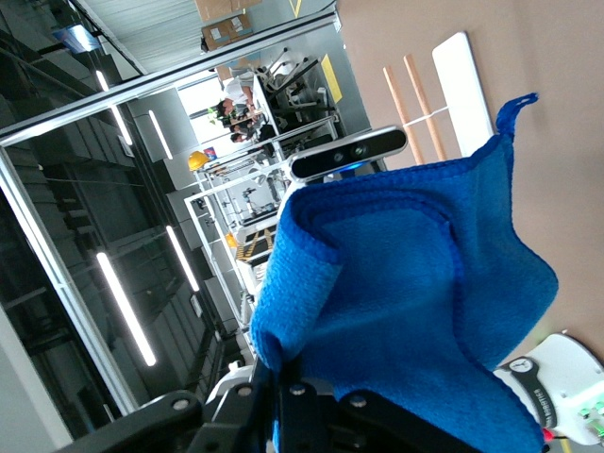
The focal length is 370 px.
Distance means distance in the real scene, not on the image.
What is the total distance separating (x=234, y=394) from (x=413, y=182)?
0.10 metres

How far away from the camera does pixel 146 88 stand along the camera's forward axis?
1139 mm

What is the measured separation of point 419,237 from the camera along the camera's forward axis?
0.16 meters

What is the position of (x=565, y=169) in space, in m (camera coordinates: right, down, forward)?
(0.413, -0.093, 0.571)

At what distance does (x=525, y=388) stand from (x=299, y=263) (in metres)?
0.71

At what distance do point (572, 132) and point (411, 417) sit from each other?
1.978ft

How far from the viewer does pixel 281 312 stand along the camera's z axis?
13.0 cm

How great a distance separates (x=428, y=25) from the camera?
764 mm

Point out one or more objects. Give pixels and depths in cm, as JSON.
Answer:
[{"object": "towel", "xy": [414, 302], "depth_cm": 16.3}]

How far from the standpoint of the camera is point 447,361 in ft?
0.53

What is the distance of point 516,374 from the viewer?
0.67 metres

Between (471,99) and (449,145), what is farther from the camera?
(449,145)

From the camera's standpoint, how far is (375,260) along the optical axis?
0.16 meters

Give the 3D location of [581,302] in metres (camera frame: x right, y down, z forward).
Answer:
(0.493, 0.132, 0.643)

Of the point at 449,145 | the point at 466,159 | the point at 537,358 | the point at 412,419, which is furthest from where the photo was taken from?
the point at 449,145

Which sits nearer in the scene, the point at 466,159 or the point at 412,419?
the point at 412,419

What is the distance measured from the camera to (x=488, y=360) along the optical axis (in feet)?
0.56

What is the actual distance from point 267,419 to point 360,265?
0.07 meters
